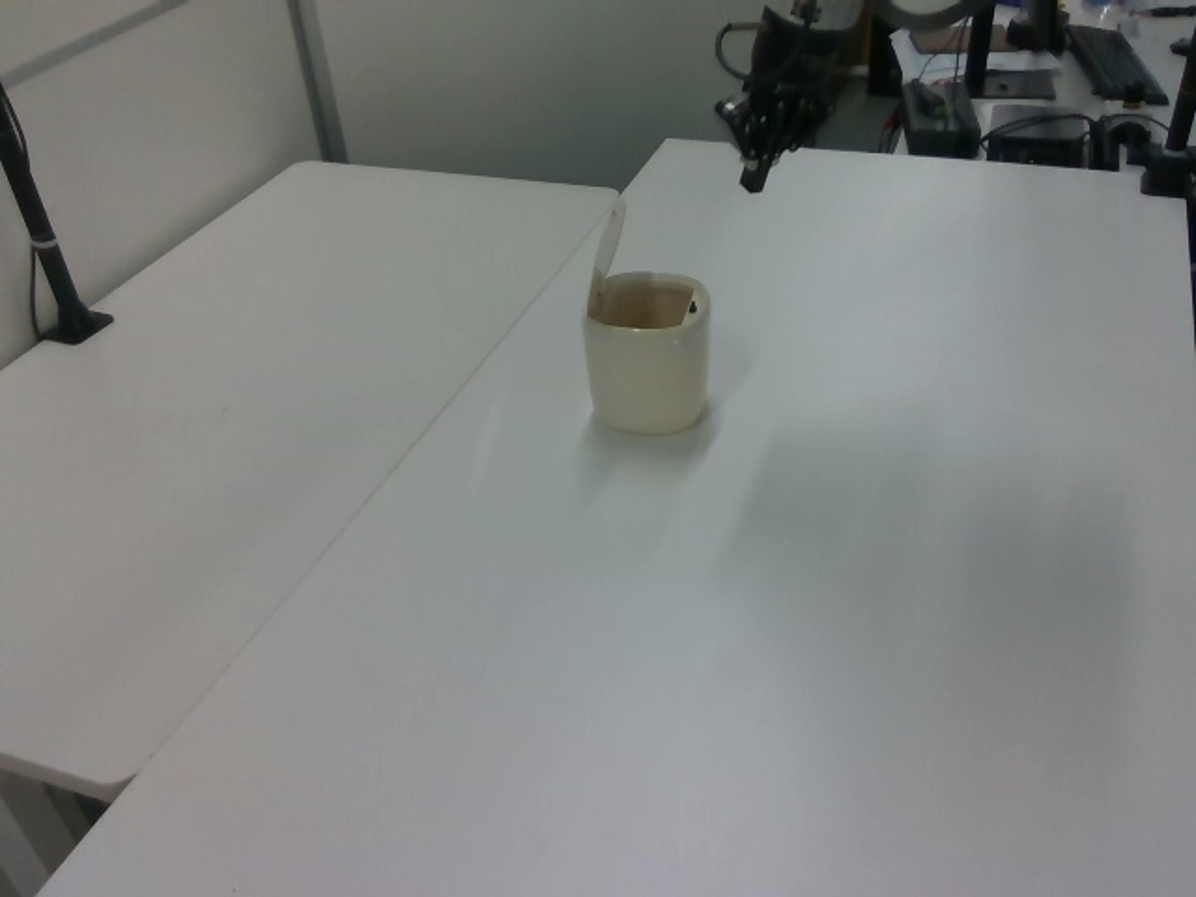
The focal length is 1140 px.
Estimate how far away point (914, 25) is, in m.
0.860
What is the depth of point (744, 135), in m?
1.048
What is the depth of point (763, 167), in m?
1.092
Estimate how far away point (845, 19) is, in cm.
96.3
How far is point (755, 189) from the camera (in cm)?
111.0
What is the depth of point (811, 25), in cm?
96.0
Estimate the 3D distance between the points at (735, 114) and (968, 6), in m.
0.243
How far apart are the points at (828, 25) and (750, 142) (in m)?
0.133
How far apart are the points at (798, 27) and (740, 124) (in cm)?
9.8
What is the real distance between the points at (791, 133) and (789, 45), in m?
0.102
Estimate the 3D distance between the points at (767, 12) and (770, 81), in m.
0.058
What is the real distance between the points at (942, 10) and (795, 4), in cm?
15.5
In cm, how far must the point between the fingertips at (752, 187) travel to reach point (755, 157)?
4.2
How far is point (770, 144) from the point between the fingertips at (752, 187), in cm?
5.7
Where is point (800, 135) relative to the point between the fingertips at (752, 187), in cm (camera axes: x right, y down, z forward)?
4.1, -4.1, -3.6
